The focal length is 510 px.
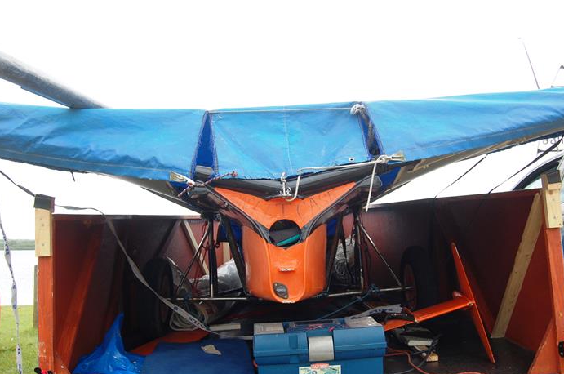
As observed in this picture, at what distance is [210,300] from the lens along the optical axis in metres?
4.37

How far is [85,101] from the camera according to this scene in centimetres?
297

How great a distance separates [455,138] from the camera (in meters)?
2.97

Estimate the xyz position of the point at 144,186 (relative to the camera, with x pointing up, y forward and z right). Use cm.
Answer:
(0, 402, -109)

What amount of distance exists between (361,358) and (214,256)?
208 centimetres

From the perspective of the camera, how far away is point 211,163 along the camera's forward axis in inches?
123

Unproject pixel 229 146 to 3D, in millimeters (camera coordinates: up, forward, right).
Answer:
(246, 3088, -318)

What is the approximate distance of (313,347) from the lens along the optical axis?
2836mm

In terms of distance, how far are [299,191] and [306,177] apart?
93 mm

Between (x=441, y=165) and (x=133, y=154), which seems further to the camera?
(x=441, y=165)

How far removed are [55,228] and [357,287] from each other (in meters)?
2.85

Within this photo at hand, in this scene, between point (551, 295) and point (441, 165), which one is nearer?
point (551, 295)

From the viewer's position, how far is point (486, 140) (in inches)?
118

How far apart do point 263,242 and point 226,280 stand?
2.79 m

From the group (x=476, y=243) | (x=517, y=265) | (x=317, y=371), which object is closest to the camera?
(x=317, y=371)

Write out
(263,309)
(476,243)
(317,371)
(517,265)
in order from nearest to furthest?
1. (317,371)
2. (517,265)
3. (476,243)
4. (263,309)

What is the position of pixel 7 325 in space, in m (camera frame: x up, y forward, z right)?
(-2.56, 9.47, -5.08)

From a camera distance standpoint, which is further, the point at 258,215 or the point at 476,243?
the point at 476,243

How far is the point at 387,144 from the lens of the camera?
2958mm

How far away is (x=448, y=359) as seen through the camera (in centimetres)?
354

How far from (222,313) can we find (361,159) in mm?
2728

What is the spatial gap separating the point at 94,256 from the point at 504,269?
3068mm

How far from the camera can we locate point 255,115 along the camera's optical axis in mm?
3200
